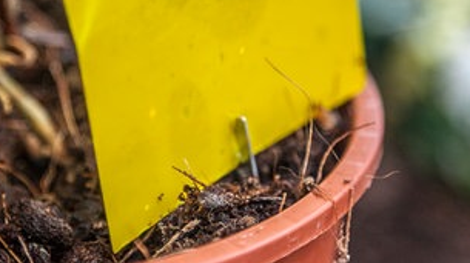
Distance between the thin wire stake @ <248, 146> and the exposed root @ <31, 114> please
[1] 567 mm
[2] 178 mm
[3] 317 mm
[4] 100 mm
[4]
